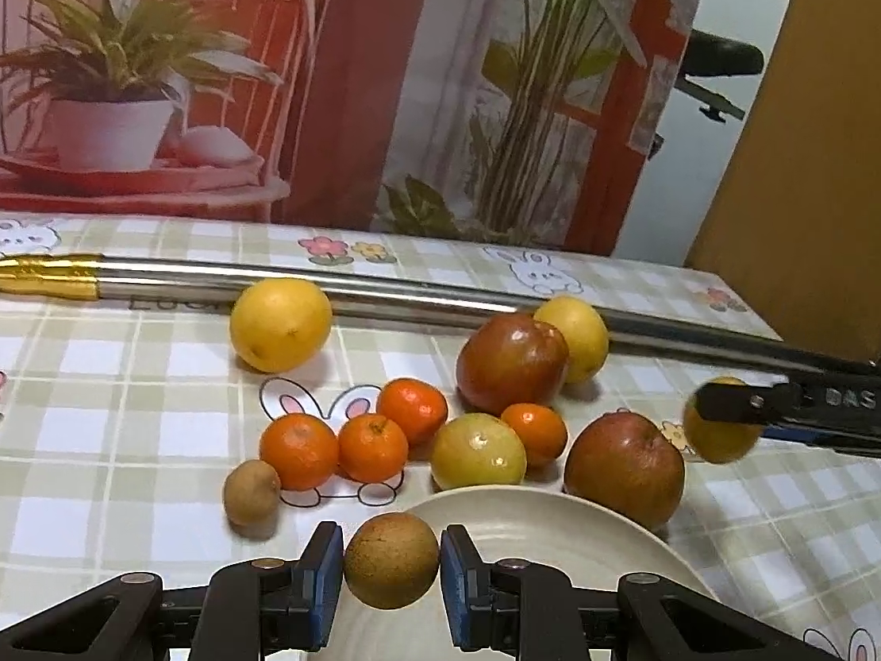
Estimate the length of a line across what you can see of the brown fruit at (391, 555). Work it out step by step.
True span ≈ 2.4 cm
Opposite edges: (391, 512), (391, 610)
Apparent span = 610 - 512 = 98 px
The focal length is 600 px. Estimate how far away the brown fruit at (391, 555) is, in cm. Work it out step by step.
Depth = focal length × true span / apparent span = 600 × 2.4 / 98 = 14.7 cm
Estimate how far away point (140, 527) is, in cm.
23.9
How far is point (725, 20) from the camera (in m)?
0.802
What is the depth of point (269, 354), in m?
0.312
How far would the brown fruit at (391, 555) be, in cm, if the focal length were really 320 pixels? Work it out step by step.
Depth = focal length × true span / apparent span = 320 × 2.4 / 98 = 7.8 cm
